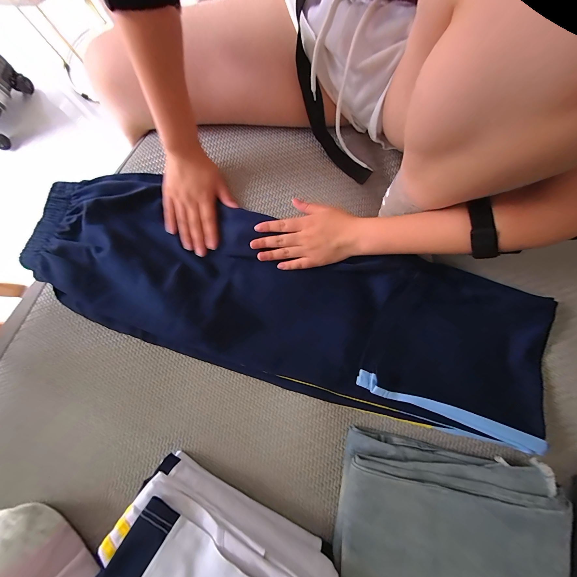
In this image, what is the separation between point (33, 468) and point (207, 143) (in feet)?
1.813

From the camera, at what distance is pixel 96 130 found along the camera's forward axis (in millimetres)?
1223

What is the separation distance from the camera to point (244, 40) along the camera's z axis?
39.4 centimetres

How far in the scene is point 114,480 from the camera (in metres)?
0.366

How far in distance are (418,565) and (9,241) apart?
86.87 inches

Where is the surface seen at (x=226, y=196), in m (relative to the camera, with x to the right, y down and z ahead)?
(-0.097, -0.144, 0.397)

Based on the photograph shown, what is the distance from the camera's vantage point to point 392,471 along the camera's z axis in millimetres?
315

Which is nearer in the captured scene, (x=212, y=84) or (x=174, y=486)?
(x=174, y=486)

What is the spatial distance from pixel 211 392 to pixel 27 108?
145.2 centimetres

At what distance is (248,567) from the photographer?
10.85 inches

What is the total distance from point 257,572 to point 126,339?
1.091 feet

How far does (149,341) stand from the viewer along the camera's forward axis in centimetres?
37.4

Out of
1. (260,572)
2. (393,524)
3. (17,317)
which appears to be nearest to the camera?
(260,572)

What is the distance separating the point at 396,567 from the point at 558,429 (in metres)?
0.280

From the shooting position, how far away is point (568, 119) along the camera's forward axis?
0.402 feet

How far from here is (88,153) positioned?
49.21 inches

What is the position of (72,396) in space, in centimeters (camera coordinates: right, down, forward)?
(-32.3, 16.1, 38.0)

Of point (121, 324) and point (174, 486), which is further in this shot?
point (121, 324)

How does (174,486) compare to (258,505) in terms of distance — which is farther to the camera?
(258,505)

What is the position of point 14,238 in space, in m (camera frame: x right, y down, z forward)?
(-1.595, -0.292, 1.485)

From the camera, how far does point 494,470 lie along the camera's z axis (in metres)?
0.313

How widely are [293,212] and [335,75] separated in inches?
7.64

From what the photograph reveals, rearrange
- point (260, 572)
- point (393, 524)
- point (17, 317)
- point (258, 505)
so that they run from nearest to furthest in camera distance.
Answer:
point (260, 572) < point (393, 524) < point (258, 505) < point (17, 317)
